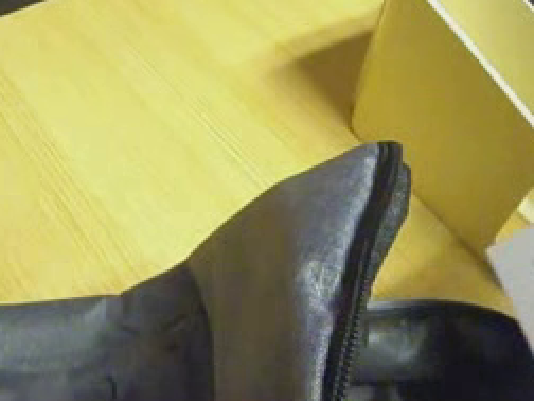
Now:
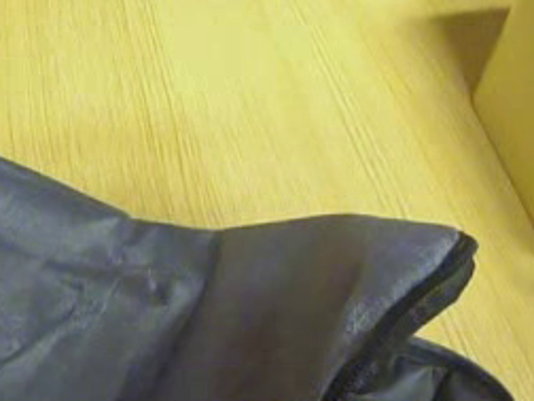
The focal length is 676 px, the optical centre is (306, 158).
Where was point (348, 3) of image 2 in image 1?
[212, 67]
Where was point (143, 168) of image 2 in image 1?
[92, 270]
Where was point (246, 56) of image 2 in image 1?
[143, 141]
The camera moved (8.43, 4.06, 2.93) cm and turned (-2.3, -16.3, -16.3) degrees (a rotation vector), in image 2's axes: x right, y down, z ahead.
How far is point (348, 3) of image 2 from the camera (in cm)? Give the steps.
Same point in image 1: (212, 67)
Lens distortion: too large to triangulate
Depth ≈ 59.2 cm
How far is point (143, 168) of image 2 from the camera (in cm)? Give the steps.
Same point in image 1: (92, 270)
Lens distortion: too large to triangulate
Depth ≈ 46.8 cm
